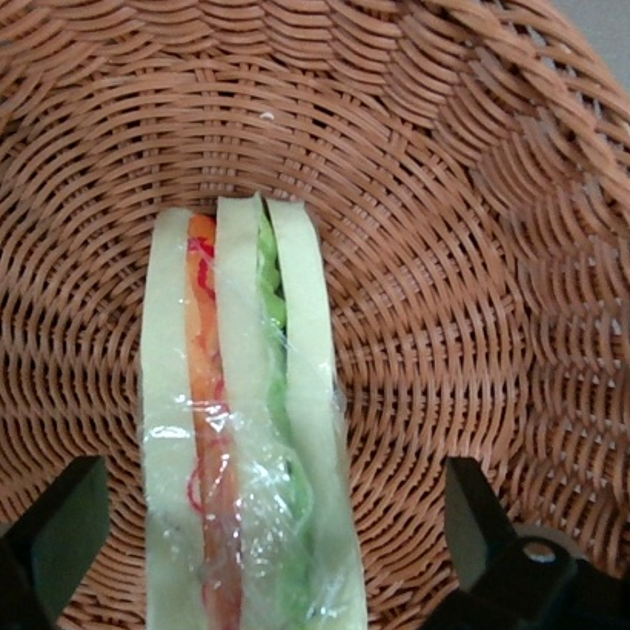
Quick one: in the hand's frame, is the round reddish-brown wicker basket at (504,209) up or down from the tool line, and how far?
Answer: Move the gripper 2.7 in up.
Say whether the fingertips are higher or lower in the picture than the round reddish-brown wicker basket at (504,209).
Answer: The fingertips are lower in the picture.
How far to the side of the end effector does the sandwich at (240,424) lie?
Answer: 0.3 in to the left.
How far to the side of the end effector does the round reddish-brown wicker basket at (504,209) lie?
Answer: 2.7 in to the right.
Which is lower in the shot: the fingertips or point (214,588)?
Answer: Point (214,588) is lower in the shot.
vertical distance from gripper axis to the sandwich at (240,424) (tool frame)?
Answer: 0.8 in up relative to the gripper axis.
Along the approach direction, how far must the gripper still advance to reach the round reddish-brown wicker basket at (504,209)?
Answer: 1.3 in or so.
